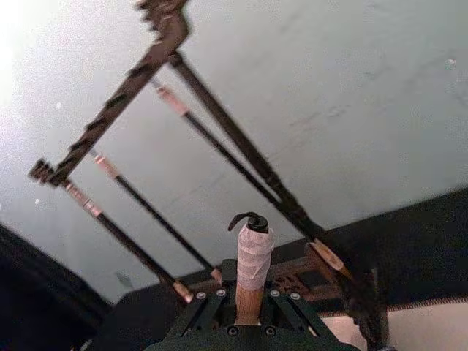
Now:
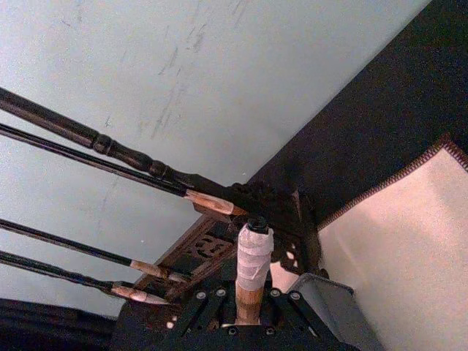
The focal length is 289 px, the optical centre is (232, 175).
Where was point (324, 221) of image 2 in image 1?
[395, 305]
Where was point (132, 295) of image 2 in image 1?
[186, 296]
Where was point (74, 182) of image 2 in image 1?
[162, 175]
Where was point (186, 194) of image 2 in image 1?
[314, 241]
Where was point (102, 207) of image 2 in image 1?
[170, 204]
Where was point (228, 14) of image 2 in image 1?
[373, 107]
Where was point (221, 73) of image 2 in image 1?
[341, 145]
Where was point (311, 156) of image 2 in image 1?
[391, 242]
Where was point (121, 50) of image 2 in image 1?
[271, 97]
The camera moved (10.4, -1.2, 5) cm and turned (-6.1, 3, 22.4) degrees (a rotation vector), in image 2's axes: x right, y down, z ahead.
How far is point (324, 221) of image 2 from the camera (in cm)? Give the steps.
Match in image 1: (395, 305)
Lens distortion: small
Corrected for the turn = (395, 305) rotated by (6.1, -3, -22.4) degrees = (401, 203)
Shift in x = 401 - 324 = 77 px
Pixels from centre = 401 - 232 = 169 px
Depth = (focal length * move right - pixels from centre * move ahead) / shift = (289 * 10.4 - 169 * 5) / 77 = (3005.6 - 845) / 77 = 2160.6 / 77 = 28.1 cm
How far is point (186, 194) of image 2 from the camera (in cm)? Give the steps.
Match in image 1: (314, 241)
Lens distortion: small
Corrected for the turn = (314, 241) rotated by (6.1, -3, -22.4) degrees = (310, 177)
Shift in x = 310 - 186 = 124 px
Pixels from centre = 310 - 232 = 78 px
Depth = (focal length * move right - pixels from centre * move ahead) / shift = (289 * 10.4 - 78 * 5) / 124 = (3005.6 - 390) / 124 = 2615.6 / 124 = 21.1 cm
